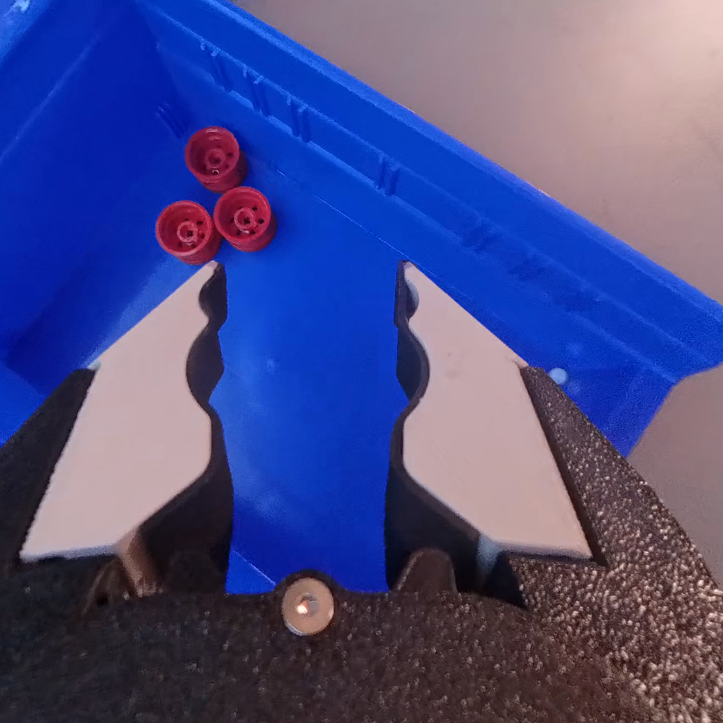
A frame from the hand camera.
distance camera to the point at [101, 347] (m): 0.25
depth of the point at [628, 321] (m): 0.19
measured depth of the point at [262, 124] (m): 0.22
the point at [575, 228] to the point at [628, 321] dist (m): 0.05
closer one (the point at [417, 274], the point at [661, 234]): point at [417, 274]
